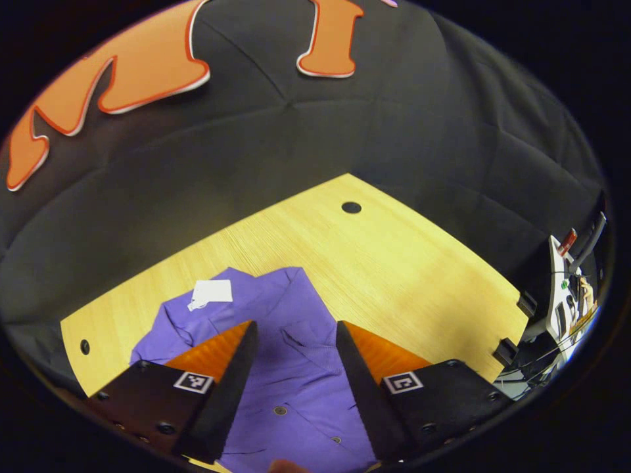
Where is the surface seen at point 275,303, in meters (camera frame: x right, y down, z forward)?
(-0.071, 0.139, 0.359)

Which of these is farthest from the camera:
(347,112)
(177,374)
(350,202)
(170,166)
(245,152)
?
(350,202)

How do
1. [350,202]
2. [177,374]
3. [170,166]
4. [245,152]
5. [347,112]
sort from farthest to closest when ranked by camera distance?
[350,202] > [347,112] > [245,152] > [170,166] > [177,374]

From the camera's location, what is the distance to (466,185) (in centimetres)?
61.5

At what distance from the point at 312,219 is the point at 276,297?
0.833ft

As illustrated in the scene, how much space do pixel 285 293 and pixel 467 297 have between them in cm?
40.6

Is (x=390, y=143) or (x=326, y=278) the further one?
(x=390, y=143)

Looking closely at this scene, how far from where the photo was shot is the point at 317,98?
34.1 cm

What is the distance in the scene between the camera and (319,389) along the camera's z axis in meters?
0.245

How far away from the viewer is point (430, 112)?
44.7 centimetres

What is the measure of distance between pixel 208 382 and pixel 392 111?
717 mm

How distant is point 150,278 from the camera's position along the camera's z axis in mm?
376

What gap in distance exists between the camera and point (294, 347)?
0.300 m

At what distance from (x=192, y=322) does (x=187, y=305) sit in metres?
0.041

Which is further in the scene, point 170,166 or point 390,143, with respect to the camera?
point 390,143

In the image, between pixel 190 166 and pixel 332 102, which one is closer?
pixel 190 166

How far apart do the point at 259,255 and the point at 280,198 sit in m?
0.201

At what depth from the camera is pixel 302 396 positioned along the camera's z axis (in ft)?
0.774

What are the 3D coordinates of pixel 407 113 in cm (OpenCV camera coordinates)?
(28.2, -41.5, 48.3)

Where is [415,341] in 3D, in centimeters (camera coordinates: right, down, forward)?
(18.8, 21.4, 31.1)

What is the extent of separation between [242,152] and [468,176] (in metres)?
0.717

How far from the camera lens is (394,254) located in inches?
18.17

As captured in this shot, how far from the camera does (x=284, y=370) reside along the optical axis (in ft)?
0.882
